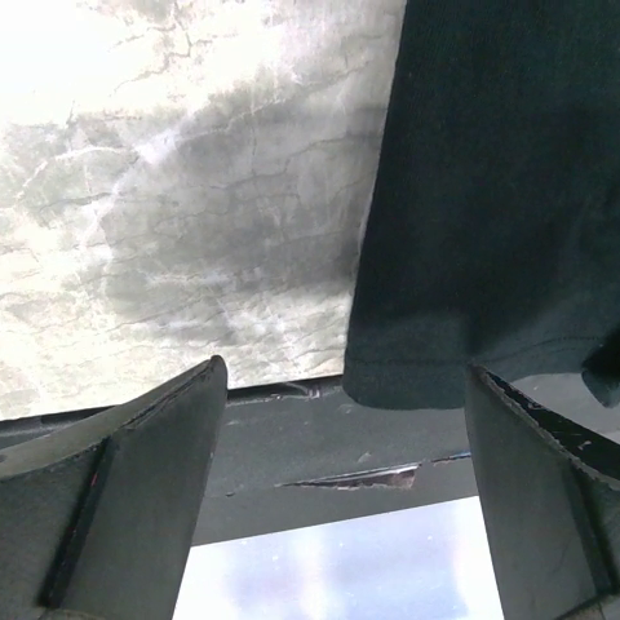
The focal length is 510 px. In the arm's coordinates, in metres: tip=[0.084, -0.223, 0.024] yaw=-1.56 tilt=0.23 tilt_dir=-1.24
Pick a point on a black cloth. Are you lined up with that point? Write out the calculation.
Black cloth: at (574, 218)
Where the gripper would land: (332, 326)
Error right in the image ≈ 0.066 m
Error up in the image ≈ 0.038 m
Image right, in the arm's axes = (cos(yaw), sin(yaw)) = (cos(-1.56), sin(-1.56)) = (0.011, -1.000)
Image up, in the arm's axes = (-sin(yaw), cos(yaw)) = (1.000, 0.011)
Move = error right · image right + error up · image up = 0.066 · (0.011, -1.000) + 0.038 · (1.000, 0.011) = (0.039, -0.066) m
Goal = tip + move = (0.084, -0.223) + (0.039, -0.066) = (0.123, -0.289) m
Distance to move = √(0.039² + (-0.066)²) = 0.077 m
Lined up (within 0.02 m)? 0.077 ≥ 0.02, so no
